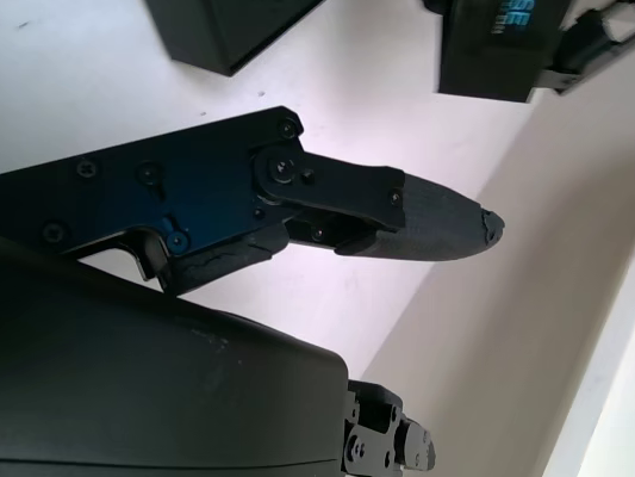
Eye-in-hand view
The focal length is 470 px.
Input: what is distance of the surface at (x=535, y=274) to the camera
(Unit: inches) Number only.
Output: 30.7
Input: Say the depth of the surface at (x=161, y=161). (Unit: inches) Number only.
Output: 3.2
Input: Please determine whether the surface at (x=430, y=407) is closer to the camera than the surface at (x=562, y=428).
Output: No
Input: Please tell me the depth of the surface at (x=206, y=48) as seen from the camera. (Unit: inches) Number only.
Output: 7.3
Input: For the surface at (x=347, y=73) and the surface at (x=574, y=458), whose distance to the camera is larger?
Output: surface at (x=574, y=458)
